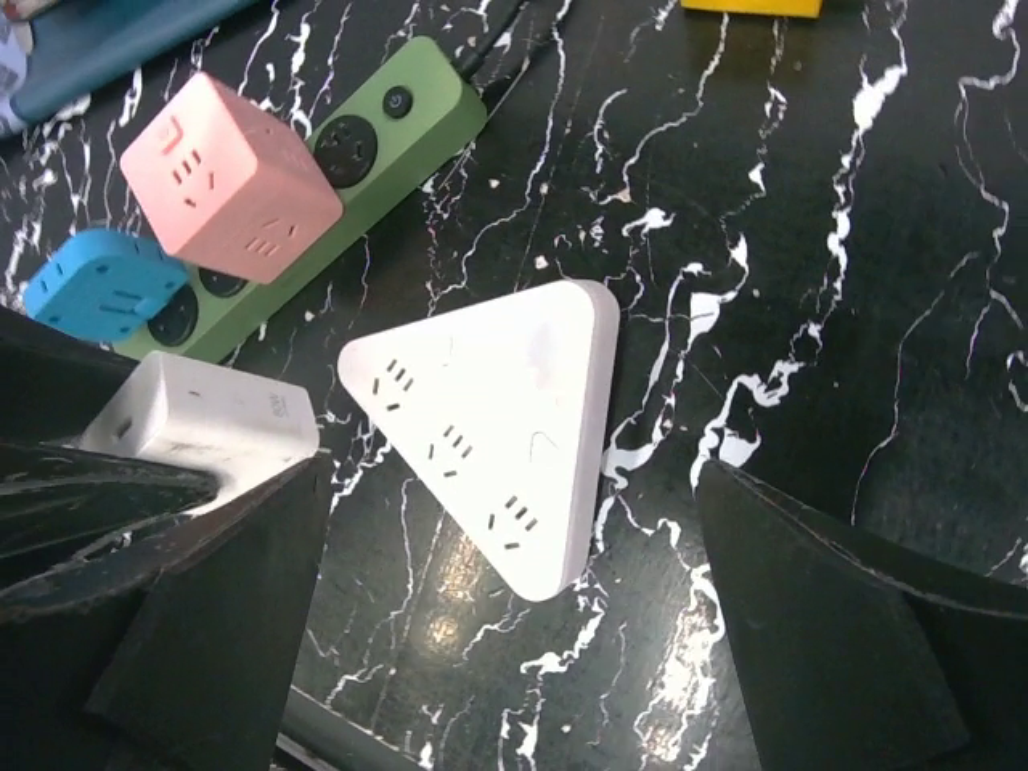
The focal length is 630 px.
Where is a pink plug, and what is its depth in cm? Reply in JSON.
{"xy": [233, 193], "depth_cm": 25.4}
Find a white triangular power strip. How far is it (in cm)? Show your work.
Location: (490, 392)
Edge pixels: (428, 489), (618, 332)
Size in pixels = √((618 - 428)² + (489 - 332)²) = 246 px
True size ≈ 11.0 cm
Depth = focal length · true size / size in pixels = 630 · 11.0 / 246 = 28.2 cm
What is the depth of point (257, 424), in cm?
20.7
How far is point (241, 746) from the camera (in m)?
0.10
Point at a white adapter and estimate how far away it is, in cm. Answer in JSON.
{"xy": [241, 426], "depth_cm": 20.2}
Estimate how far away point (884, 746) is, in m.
0.07
